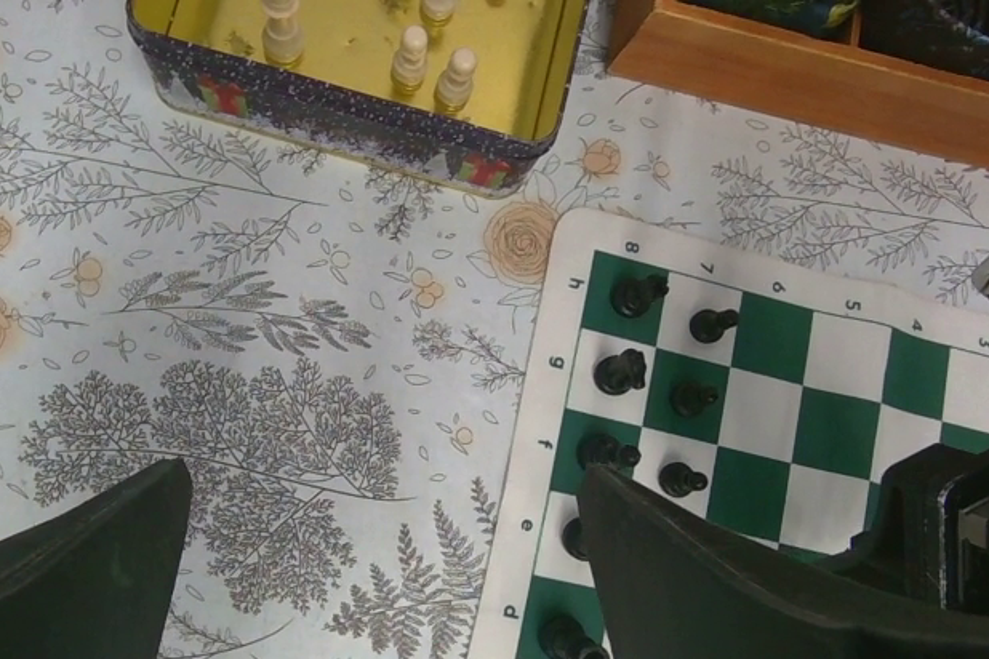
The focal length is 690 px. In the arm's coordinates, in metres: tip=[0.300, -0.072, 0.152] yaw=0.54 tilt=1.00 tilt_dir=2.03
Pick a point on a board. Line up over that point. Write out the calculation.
Board: pixel (858, 371)
Spot straight below the gripper: (352, 476)
Error right in the picture ~ 0.239 m
Error up in the picture ~ 0.048 m
Picture right, in the arm's axes = (cos(yaw), sin(yaw)) = (cos(0.54), sin(0.54)) = (0.858, 0.514)
Picture up, in the arm's axes = (-sin(yaw), cos(yaw)) = (-0.514, 0.858)
Move = error right * picture right + error up * picture up = 0.239 * (0.858, 0.514) + 0.048 * (-0.514, 0.858) = (0.180, 0.164) m
Goal = tip + move = (0.300, -0.072) + (0.180, 0.164) = (0.480, 0.092) m
Length of the move = sqrt(0.180**2 + 0.164**2) = 0.244 m
Lined up already (within 0.02 m)? 0.244 >= 0.02, so no
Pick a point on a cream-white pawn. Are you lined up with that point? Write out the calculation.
Cream-white pawn: pixel (410, 56)
Spot straight below the gripper: (352, 476)
Error right in the picture ~ 0.023 m
Error up in the picture ~ 0.178 m
Picture right, in the arm's axes = (cos(yaw), sin(yaw)) = (cos(0.54), sin(0.54)) = (0.858, 0.514)
Picture up, in the arm's axes = (-sin(yaw), cos(yaw)) = (-0.514, 0.858)
Move = error right * picture right + error up * picture up = 0.023 * (0.858, 0.514) + 0.178 * (-0.514, 0.858) = (-0.072, 0.165) m
Goal = tip + move = (0.300, -0.072) + (-0.072, 0.165) = (0.228, 0.093) m
Length of the move = sqrt((-0.072)**2 + 0.165**2) = 0.180 m
Lined up (within 0.02 m)? 0.180 >= 0.02, so no
